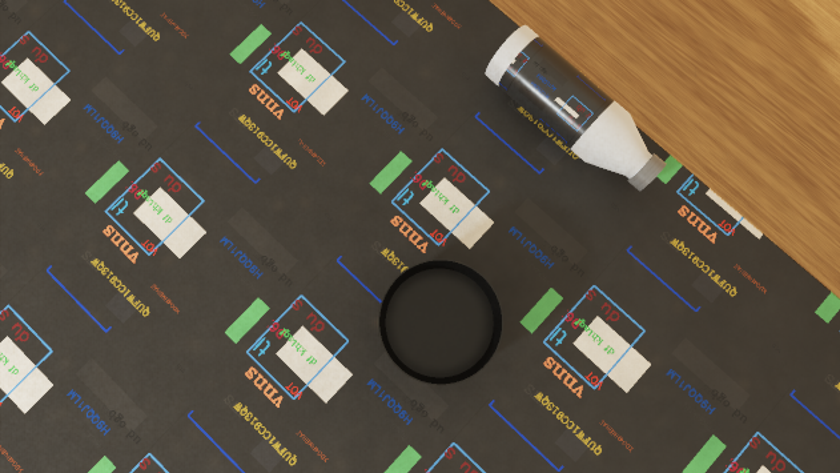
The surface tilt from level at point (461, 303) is 0°.
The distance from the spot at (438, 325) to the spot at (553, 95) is 0.208m.
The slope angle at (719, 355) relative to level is 0°.
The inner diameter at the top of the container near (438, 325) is 0.092m.
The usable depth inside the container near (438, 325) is 0.048m.
